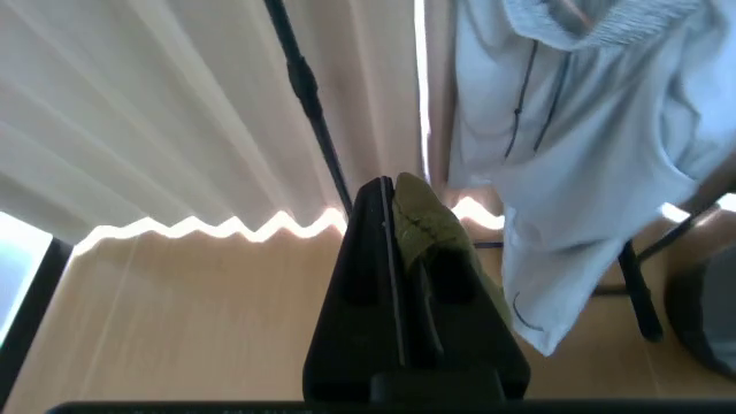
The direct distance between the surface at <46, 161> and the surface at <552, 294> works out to 127cm.
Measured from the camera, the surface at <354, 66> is 74cm away.
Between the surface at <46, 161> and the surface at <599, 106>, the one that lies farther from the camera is the surface at <46, 161>.
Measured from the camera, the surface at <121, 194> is 119cm away.
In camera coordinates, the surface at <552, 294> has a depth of 57cm.
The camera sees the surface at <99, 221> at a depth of 136cm.
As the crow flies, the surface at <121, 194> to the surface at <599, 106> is 132cm.
